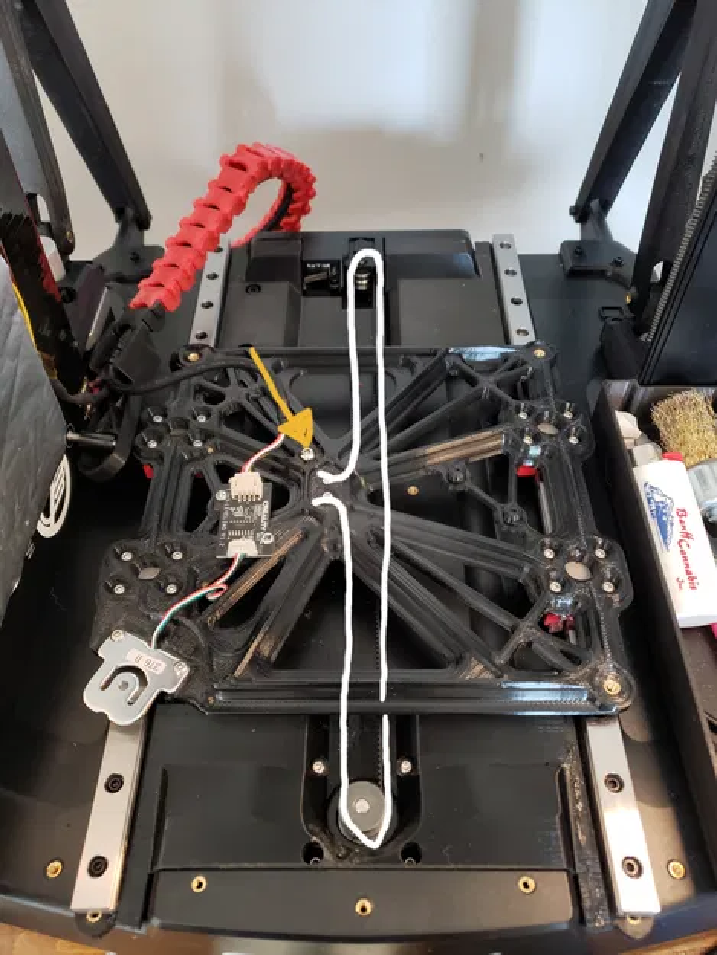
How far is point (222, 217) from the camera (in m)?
0.390
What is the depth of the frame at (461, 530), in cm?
30.8
